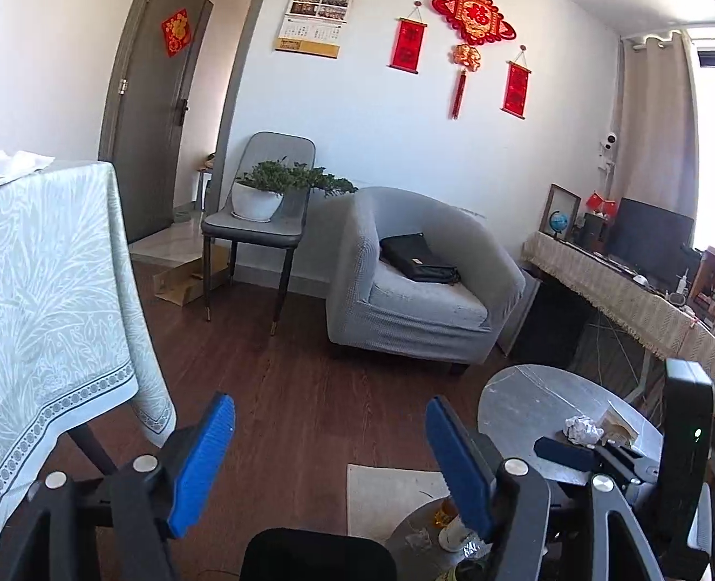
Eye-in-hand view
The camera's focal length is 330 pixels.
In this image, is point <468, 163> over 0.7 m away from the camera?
yes
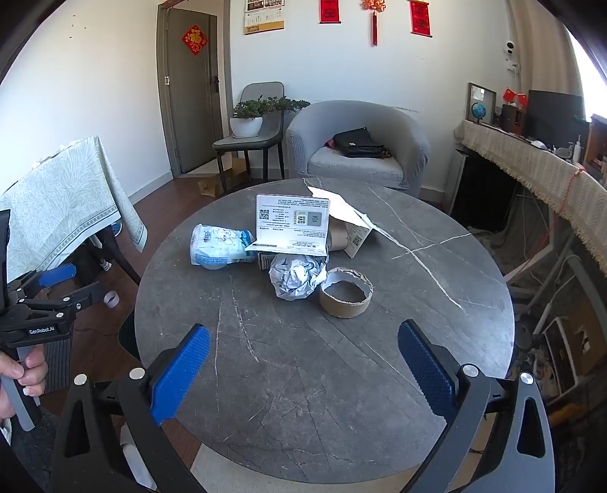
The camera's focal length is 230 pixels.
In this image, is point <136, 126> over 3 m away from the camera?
no
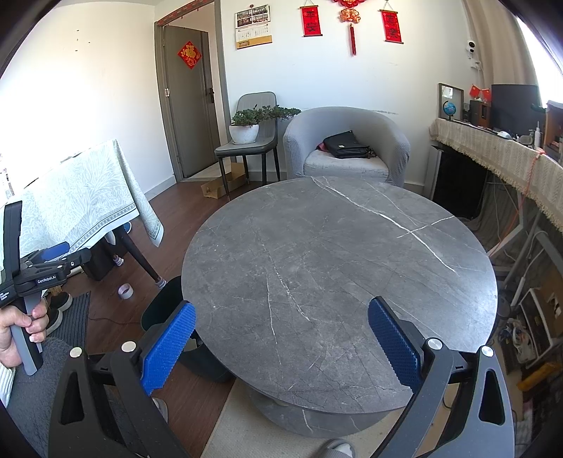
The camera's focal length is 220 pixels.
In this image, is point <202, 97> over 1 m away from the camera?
yes
